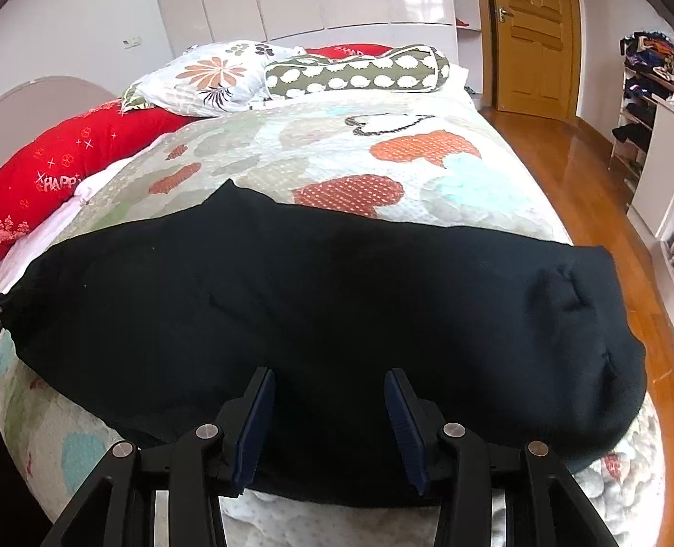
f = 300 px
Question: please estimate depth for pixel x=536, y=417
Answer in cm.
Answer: 9.4 cm

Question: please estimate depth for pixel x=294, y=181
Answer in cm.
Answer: 27.2 cm

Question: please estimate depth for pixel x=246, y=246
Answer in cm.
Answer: 18.9 cm

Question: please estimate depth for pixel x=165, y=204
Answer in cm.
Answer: 31.9 cm

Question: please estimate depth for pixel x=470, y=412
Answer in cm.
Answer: 10.5 cm

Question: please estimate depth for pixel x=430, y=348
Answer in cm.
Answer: 12.7 cm

